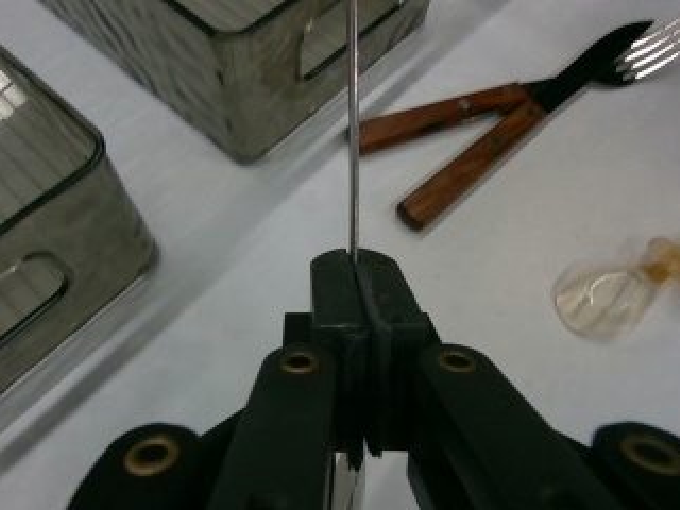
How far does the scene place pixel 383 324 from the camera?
80mm

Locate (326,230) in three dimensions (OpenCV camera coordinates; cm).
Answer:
(-0.7, -1.1, 21.3)

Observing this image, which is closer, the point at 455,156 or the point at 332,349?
the point at 332,349

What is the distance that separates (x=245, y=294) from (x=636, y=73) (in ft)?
0.807

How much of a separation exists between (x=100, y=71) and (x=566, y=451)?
0.271 meters

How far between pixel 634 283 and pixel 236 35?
0.196m

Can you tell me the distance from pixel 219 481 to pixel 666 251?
22.4cm

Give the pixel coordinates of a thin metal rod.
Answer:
[351, 128]

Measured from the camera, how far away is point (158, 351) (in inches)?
7.18

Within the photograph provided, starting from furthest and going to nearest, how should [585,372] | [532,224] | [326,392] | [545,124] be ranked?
[545,124] > [532,224] > [585,372] > [326,392]

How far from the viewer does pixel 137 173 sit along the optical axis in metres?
0.216

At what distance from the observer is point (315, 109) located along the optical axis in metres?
0.235

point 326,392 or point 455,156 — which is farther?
point 455,156

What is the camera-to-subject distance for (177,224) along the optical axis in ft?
0.678

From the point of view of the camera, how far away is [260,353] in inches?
7.33

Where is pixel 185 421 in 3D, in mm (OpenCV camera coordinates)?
(-59, 64, 172)

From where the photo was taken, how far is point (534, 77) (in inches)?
10.39

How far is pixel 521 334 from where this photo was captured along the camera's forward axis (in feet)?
0.657
